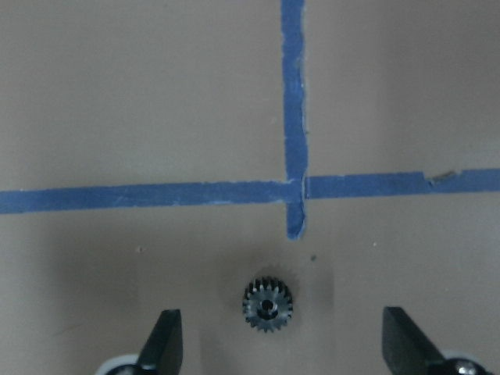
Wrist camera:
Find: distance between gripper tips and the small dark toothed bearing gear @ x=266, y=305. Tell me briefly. The separation between the fingertips and the small dark toothed bearing gear @ x=266, y=305 measures 0.9 cm.
